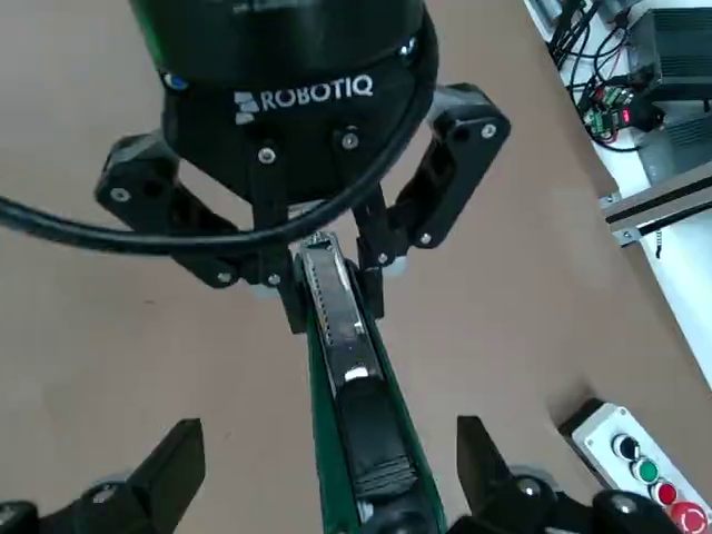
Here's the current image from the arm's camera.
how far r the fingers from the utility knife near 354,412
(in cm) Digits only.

3.7

